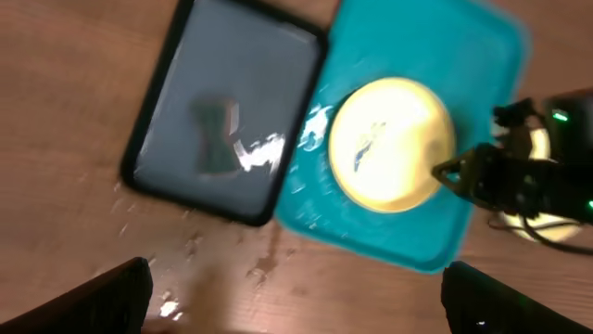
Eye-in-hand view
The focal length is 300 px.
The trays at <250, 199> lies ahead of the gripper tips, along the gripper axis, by 10.6 inches.
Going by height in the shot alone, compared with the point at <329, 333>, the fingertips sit higher.
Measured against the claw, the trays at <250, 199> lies left.
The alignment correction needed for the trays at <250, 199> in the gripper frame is 2.5 inches to the left and 5.6 inches down.
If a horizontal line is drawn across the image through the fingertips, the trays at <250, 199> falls above it.
